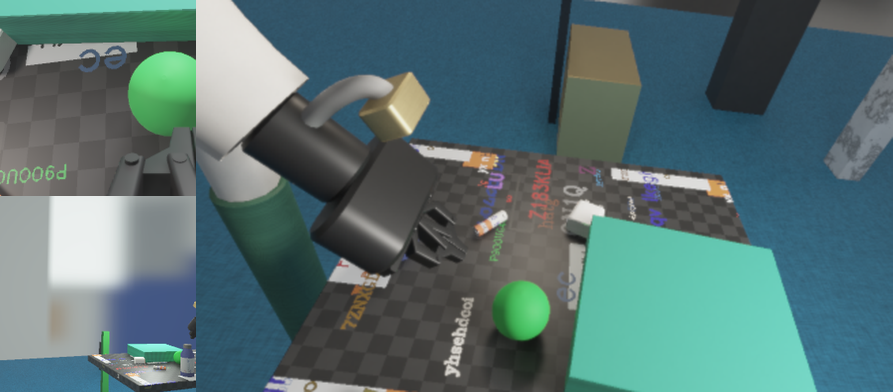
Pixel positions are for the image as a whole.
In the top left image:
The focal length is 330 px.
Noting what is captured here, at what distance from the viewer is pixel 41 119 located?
298 millimetres

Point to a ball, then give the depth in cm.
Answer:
[169, 93], 20.7 cm

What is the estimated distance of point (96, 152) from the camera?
0.895 feet

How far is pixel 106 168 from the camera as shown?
26.6 cm

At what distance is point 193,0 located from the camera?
0.768 feet

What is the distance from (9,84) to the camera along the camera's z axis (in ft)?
1.053
